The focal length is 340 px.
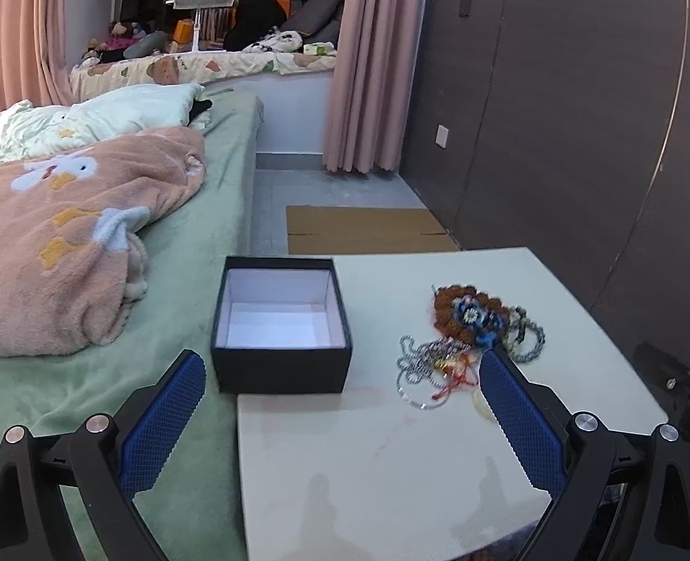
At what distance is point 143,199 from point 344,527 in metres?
0.480

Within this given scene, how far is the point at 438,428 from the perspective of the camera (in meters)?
0.263

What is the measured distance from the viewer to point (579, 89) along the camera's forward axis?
0.655m

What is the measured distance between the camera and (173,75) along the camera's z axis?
136.8 centimetres

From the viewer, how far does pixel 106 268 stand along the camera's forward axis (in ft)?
0.979

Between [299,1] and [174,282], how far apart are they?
8.607 ft

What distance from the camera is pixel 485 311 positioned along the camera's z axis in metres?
0.376

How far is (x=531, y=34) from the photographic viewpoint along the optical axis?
76.1cm

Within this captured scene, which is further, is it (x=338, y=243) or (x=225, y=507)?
(x=338, y=243)

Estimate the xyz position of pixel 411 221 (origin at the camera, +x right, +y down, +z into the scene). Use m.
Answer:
(0.304, -0.265, 1.513)

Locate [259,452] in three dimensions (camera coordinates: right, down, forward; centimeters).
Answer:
(-6.3, 13.0, 22.8)

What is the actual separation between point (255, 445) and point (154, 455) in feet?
0.599

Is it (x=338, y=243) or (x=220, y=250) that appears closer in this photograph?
(x=220, y=250)

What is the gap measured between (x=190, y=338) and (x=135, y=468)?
0.269 metres

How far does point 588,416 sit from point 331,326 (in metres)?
0.266

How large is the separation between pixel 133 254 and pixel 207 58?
156.9 cm

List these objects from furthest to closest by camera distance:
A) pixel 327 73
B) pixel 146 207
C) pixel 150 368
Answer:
pixel 327 73
pixel 146 207
pixel 150 368

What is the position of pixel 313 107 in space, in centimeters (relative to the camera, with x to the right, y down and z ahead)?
(-17.0, -92.5, 165.9)

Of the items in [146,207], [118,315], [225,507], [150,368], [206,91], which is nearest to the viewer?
[225,507]

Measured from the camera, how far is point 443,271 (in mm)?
443

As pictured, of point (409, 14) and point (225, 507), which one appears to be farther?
point (409, 14)

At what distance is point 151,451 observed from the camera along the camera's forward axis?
6.8 cm

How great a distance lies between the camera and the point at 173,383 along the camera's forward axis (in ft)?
0.279
